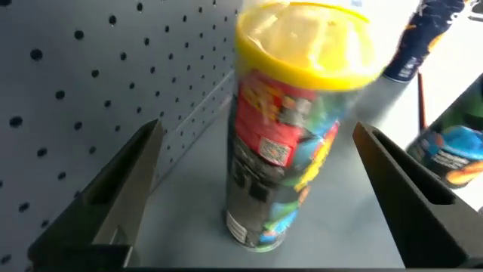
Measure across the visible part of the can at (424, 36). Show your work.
True size ≈ 5.7 cm
Opposite edges: (408, 25), (434, 44)
Apparent size = √((434 - 408)² + (44 - 25)²) = 32 px
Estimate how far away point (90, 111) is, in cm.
17.3
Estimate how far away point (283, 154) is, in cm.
13.1
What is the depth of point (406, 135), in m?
0.362
